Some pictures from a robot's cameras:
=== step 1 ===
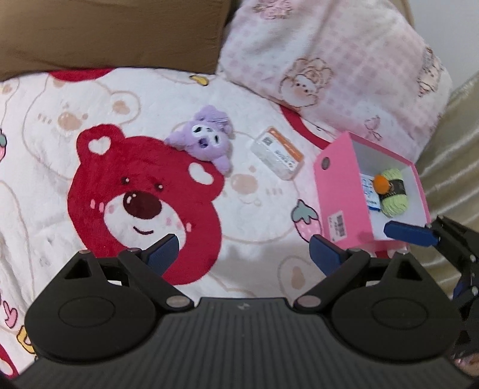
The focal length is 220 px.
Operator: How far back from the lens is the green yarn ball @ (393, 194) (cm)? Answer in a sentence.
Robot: As far as I can tell, the green yarn ball @ (393, 194) is 44.5 centimetres from the camera.
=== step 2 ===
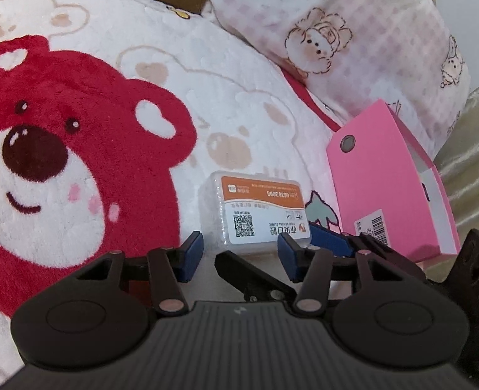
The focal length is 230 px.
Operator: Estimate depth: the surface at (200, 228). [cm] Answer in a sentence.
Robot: From the lens, the surface at (200, 228) is about 16.5 centimetres away.
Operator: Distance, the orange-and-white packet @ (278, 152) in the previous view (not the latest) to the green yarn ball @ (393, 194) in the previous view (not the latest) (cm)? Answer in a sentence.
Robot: The green yarn ball @ (393, 194) in the previous view (not the latest) lies at a distance from the orange-and-white packet @ (278, 152) in the previous view (not the latest) of about 31.6 centimetres.
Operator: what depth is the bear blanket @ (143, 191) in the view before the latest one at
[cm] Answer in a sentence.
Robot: The photo places the bear blanket @ (143, 191) in the view before the latest one at a depth of 28.6 centimetres.
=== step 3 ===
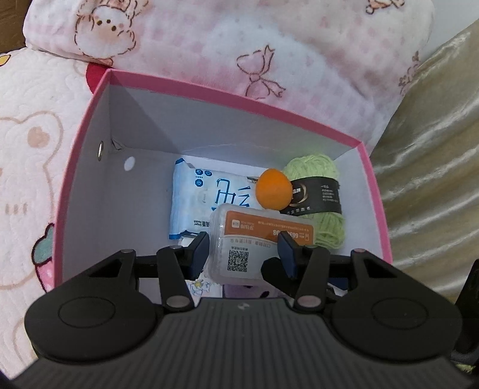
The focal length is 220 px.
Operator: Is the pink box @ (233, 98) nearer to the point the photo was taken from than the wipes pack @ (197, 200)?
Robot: Yes.
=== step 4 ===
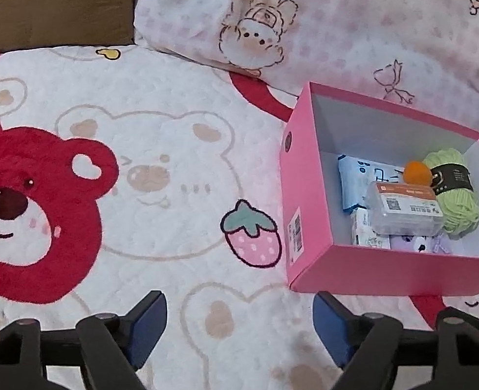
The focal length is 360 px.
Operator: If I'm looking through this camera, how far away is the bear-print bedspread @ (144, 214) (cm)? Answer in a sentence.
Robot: The photo places the bear-print bedspread @ (144, 214) at a depth of 37.8 centimetres.
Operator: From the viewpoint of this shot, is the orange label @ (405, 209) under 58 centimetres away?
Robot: Yes.
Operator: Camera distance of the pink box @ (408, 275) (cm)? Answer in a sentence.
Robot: The pink box @ (408, 275) is at a depth of 33.4 centimetres.
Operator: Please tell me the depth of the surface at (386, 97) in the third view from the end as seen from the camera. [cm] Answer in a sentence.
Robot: As far as I can tell, the surface at (386, 97) in the third view from the end is 34.9 centimetres from the camera.
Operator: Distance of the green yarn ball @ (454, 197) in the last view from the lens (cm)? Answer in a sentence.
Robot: From where the picture was taken, the green yarn ball @ (454, 197) in the last view is about 40.9 centimetres away.
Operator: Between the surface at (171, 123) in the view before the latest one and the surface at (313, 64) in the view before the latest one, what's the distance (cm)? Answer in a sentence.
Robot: In the real scene, the surface at (171, 123) in the view before the latest one and the surface at (313, 64) in the view before the latest one are separated by 18.7 centimetres, point to point.
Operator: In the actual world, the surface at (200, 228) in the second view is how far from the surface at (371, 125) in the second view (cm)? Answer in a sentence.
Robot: The actual distance between the surface at (200, 228) in the second view and the surface at (371, 125) in the second view is close to 23.7 centimetres.
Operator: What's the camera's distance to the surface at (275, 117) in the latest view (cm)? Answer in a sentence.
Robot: Relative to the camera, the surface at (275, 117) in the latest view sits at a depth of 49.9 centimetres.
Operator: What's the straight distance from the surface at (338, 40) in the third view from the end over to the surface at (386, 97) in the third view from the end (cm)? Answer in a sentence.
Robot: From the surface at (338, 40) in the third view from the end to the surface at (386, 97) in the third view from the end it is 14.4 centimetres.
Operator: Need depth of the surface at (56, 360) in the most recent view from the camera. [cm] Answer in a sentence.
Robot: From the lens, the surface at (56, 360) in the most recent view is about 8.4 centimetres away.
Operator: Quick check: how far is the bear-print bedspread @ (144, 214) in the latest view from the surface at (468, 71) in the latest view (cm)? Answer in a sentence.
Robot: The direct distance between the bear-print bedspread @ (144, 214) in the latest view and the surface at (468, 71) in the latest view works out to 49.8 centimetres.
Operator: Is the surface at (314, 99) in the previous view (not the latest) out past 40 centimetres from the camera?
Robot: No.
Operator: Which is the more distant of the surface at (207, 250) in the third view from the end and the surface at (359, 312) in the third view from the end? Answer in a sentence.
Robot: Of the pair the surface at (207, 250) in the third view from the end and the surface at (359, 312) in the third view from the end, the one farther out is the surface at (207, 250) in the third view from the end.
